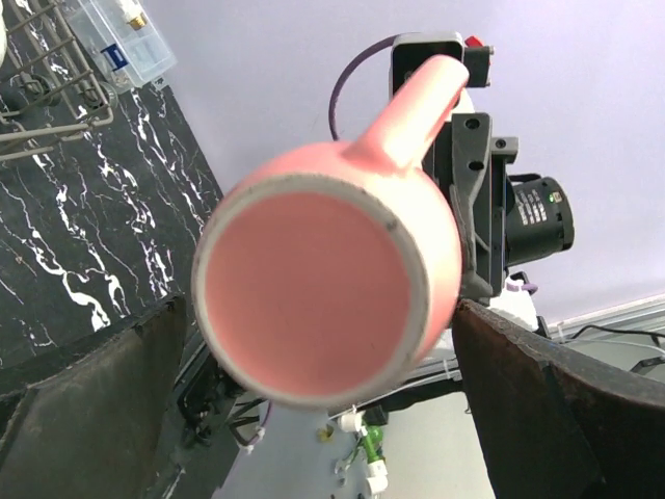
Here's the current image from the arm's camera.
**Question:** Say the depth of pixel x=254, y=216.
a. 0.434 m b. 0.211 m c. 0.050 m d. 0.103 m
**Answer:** d

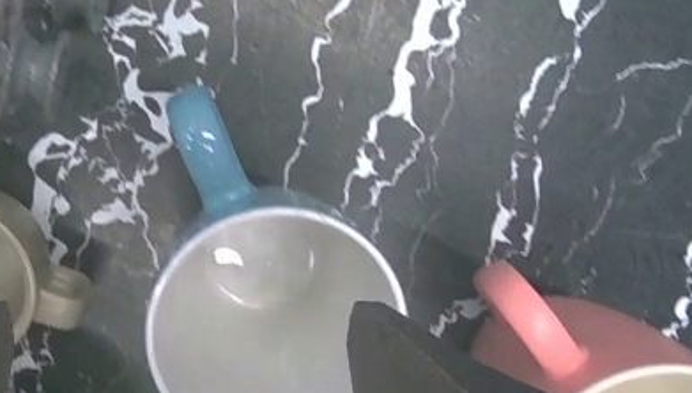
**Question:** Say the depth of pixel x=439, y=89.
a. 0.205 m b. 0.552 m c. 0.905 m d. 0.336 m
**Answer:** d

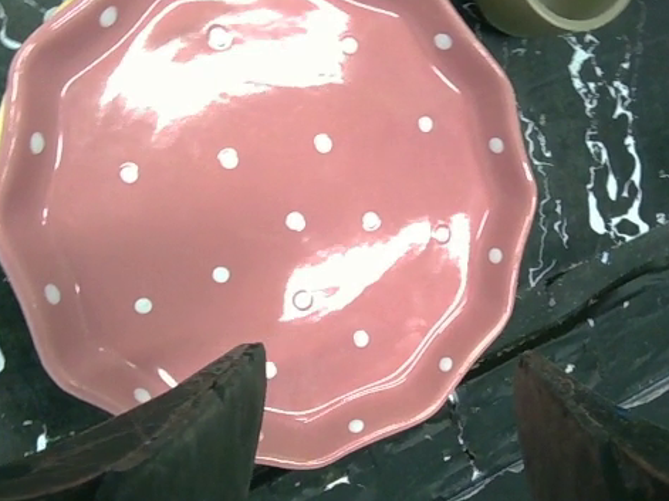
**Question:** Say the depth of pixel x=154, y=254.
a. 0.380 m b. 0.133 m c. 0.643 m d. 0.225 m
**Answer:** d

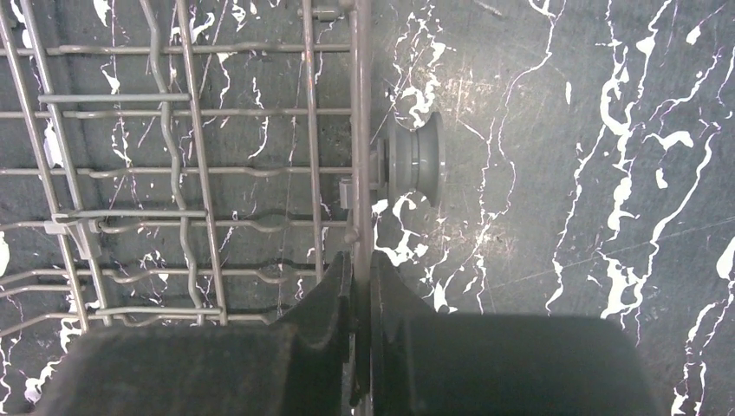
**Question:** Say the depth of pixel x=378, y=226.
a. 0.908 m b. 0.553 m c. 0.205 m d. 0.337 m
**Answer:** c

